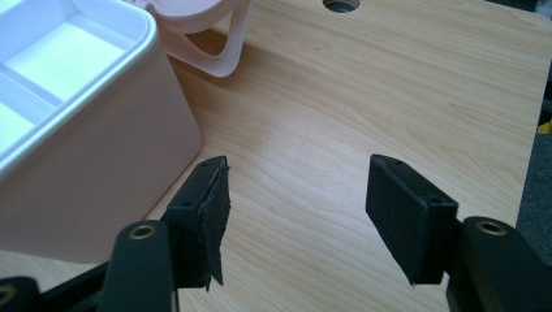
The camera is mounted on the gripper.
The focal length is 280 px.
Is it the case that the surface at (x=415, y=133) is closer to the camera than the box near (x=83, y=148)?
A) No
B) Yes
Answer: A
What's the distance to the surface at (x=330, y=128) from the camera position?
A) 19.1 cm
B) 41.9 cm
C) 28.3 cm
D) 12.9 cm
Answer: C
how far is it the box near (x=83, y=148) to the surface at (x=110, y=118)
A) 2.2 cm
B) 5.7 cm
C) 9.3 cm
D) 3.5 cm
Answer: A
